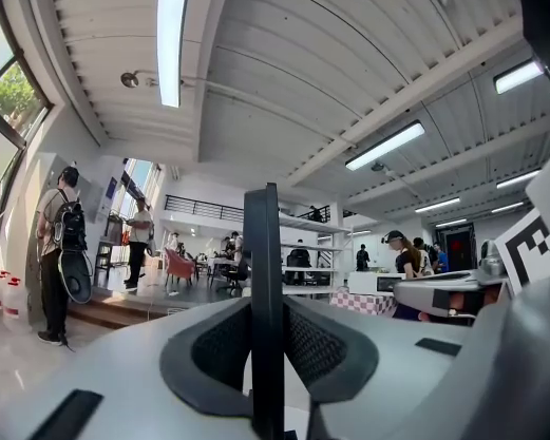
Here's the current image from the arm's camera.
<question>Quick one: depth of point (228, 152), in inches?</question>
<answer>100.5 in</answer>
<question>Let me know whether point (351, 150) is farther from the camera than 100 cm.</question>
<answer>yes</answer>
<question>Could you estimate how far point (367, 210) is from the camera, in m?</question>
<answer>4.314 m</answer>
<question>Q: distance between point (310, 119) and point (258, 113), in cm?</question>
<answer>67.7 cm</answer>
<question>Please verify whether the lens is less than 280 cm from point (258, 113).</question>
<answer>yes</answer>
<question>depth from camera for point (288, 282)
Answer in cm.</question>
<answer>314.8 cm</answer>
